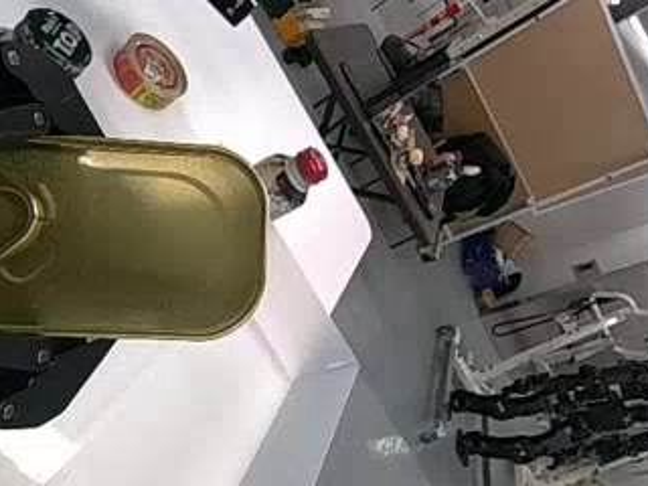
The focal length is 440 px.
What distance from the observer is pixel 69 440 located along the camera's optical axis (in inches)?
11.30

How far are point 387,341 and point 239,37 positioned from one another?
210.3cm

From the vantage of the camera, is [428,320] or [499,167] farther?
[428,320]

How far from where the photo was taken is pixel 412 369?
2.656 metres

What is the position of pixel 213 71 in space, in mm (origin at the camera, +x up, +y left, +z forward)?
(244, 157, 615)

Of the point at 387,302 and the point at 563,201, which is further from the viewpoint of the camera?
the point at 563,201

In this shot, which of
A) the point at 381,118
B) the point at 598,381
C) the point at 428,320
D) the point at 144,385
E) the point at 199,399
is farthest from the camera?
the point at 428,320

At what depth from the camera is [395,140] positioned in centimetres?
138.9

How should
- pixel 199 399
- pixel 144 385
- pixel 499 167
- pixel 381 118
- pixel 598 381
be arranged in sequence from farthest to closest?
pixel 499 167
pixel 598 381
pixel 381 118
pixel 199 399
pixel 144 385

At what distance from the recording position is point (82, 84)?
40.8 centimetres

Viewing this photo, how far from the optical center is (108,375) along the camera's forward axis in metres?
0.326

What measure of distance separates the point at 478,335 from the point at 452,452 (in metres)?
1.531

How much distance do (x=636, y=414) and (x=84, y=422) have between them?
110.83 inches

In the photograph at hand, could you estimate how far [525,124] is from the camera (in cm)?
313.0

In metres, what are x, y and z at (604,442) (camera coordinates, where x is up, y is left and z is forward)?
(-1.132, -1.586, 2.560)

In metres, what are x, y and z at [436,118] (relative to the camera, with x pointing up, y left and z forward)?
(0.875, -0.783, 3.116)

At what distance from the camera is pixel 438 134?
125.89 inches

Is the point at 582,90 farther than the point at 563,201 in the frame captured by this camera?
No

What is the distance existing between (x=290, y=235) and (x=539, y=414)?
8.264 ft

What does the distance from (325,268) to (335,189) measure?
0.662 feet

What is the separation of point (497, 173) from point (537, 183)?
2.169ft

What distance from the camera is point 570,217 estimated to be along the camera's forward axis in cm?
447.7

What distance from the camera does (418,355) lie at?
280.8 cm
